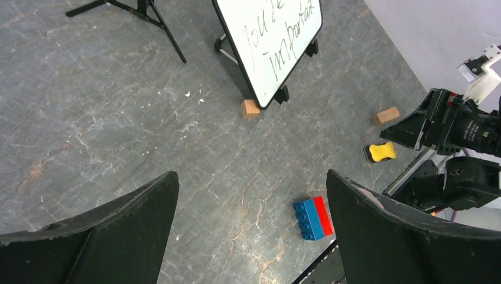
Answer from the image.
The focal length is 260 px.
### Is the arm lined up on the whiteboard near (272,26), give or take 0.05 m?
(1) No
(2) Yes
(1) No

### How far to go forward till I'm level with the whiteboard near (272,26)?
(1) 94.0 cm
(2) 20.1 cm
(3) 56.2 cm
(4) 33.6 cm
(4) 33.6 cm

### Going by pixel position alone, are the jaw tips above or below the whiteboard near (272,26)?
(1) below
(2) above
(1) below

